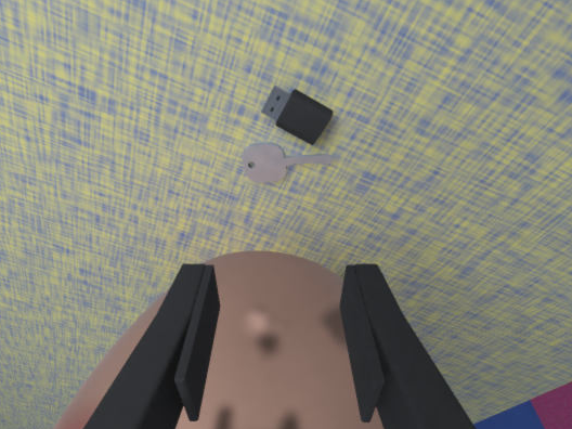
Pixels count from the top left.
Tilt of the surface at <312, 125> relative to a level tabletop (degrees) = 0
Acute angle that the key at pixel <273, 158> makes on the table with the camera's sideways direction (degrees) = 6
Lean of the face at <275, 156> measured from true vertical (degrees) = 90
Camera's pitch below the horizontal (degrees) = 51
